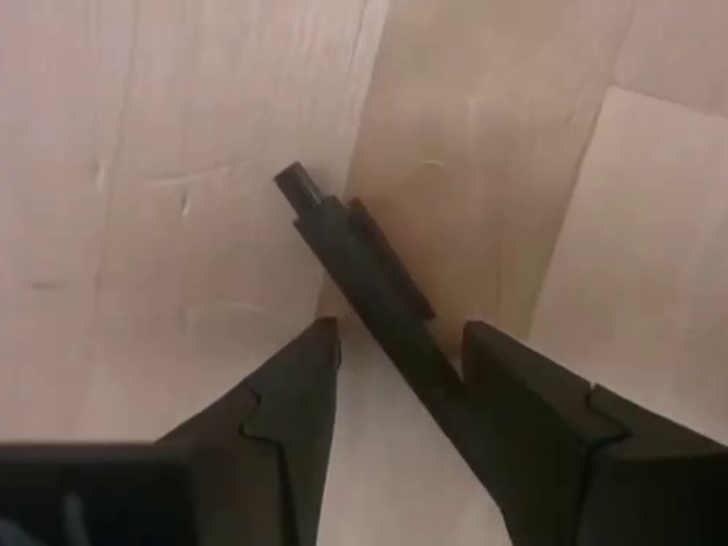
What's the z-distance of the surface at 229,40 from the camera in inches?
Maybe 3.3 inches.
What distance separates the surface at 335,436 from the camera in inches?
Roughly 4.1 inches from the viewpoint.
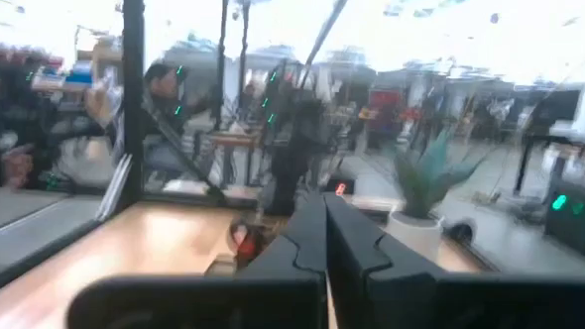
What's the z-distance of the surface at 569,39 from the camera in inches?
Maybe 132.2 inches.
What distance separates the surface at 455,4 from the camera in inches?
Roughly 141.3 inches from the viewpoint.
